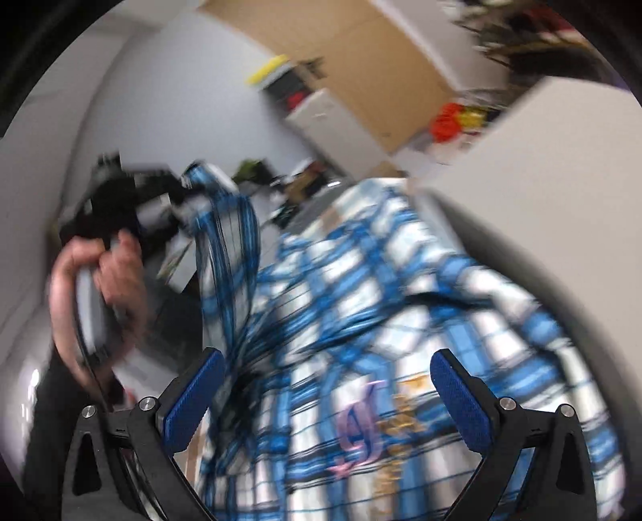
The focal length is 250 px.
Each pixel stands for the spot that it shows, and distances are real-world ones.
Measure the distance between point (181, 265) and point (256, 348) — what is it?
147.7 cm

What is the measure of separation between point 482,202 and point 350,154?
1.223m

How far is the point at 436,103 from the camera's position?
1410 mm

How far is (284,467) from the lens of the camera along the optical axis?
21.1 cm

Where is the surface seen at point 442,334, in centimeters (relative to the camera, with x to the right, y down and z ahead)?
(9.5, 4.7, 18.9)

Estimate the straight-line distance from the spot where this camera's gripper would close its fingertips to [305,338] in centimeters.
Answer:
20.1

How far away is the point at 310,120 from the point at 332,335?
1229mm

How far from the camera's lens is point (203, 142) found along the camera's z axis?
148.7 cm

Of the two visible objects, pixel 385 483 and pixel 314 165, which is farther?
pixel 314 165

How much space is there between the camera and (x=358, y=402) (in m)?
0.204

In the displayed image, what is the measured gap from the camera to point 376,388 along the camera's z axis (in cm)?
19.9

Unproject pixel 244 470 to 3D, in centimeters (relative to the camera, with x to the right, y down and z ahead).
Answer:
(-11.6, 26.5, 24.9)

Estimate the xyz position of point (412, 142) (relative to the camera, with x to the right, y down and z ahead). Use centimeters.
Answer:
(61.3, -99.0, 154.6)

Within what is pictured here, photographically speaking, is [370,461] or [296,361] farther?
[296,361]

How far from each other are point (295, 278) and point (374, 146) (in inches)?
43.89

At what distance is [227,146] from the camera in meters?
1.538

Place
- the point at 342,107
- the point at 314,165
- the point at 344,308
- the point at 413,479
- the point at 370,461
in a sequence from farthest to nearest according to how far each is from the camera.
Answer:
the point at 314,165 > the point at 342,107 > the point at 344,308 > the point at 370,461 > the point at 413,479

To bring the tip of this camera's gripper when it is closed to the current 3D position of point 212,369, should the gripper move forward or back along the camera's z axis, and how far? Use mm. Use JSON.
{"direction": "back", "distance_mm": 39}

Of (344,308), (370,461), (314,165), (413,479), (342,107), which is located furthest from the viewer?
(314,165)

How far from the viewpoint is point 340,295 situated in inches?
12.53

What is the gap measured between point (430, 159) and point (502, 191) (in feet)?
4.285

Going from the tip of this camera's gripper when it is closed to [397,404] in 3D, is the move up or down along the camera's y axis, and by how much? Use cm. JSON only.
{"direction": "down", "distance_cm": 6.5}

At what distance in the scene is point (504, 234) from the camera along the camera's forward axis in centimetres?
14.8

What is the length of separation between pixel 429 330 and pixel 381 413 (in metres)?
0.083

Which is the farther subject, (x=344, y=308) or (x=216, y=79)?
(x=216, y=79)

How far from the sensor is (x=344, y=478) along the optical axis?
0.529ft

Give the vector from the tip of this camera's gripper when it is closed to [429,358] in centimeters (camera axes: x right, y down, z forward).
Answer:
(8.0, 2.9, 5.2)
